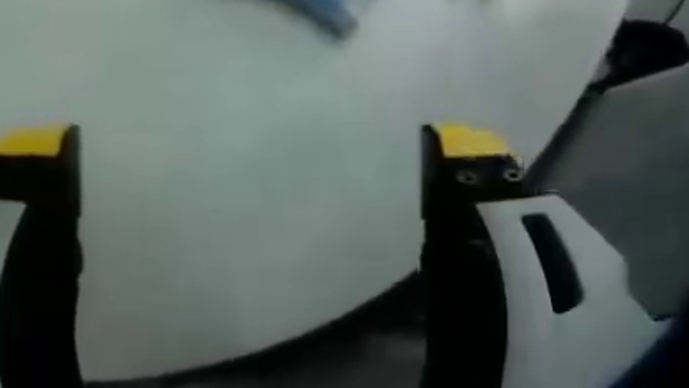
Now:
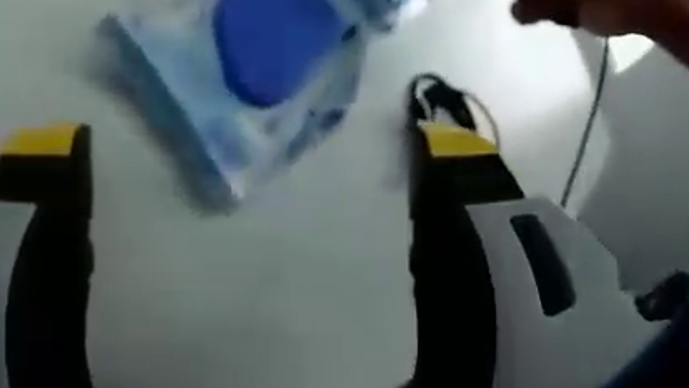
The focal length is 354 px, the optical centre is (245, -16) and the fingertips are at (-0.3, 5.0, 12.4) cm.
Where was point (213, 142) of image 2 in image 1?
out of view
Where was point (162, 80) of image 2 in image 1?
out of view
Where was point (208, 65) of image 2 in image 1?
out of view
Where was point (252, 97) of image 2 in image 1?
out of view
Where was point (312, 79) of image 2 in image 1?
out of view
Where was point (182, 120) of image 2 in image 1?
out of view
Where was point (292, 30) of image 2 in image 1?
out of view
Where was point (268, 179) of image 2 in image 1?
[370, 6]
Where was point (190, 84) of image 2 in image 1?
out of view
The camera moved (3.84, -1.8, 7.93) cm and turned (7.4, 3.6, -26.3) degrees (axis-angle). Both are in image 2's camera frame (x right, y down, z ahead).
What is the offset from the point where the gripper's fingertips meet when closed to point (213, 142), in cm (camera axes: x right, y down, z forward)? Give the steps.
Match in image 1: out of view, so can't triangulate
Estimated depth ≈ 14.5 cm
Right of the camera ≈ -1.4 cm
Down from the camera ≈ 7.0 cm
Offset = (right, down, depth) − fingertips = (-1.4, 7.0, 14.5) − (-0.3, 5.0, 12.4) = (-1.1, 2.0, 2.1) cm
Would closing now pinch that exact spot? no
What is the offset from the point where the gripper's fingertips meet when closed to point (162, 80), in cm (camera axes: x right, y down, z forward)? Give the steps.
Match in image 1: out of view, so can't triangulate
Estimated depth ≈ 14.4 cm
Right of the camera ≈ -3.6 cm
Down from the camera ≈ 4.1 cm
Offset = (right, down, depth) − fingertips = (-3.6, 4.1, 14.4) − (-0.3, 5.0, 12.4) = (-3.3, -0.9, 2.0) cm
Would closing now pinch that exact spot? no
